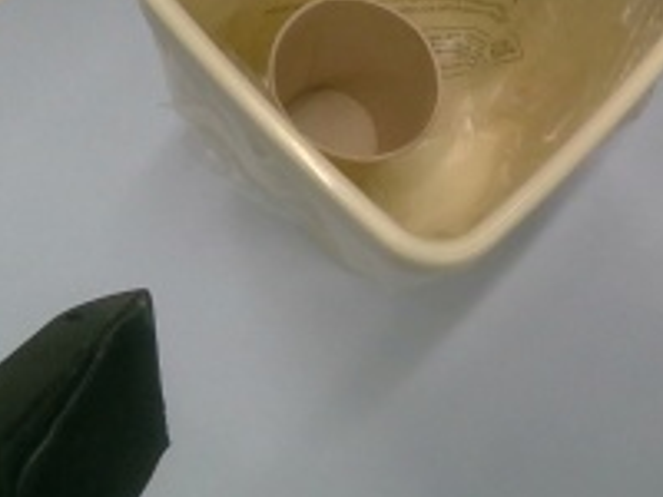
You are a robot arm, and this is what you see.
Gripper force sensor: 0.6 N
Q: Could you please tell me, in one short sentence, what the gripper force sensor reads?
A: The gripper force sensor reads 0.6 N.
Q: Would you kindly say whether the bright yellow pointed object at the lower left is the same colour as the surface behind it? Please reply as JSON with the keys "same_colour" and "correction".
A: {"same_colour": false, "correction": "The pointed object is not bright yellow; it is very dark, nearly black."}
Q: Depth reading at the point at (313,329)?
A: I'd say 37.1 cm.
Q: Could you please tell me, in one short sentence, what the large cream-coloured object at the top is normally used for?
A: It is normally used for collecting rubbish.
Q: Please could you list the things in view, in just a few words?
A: Bin, plastic liner, cup, gripper finger
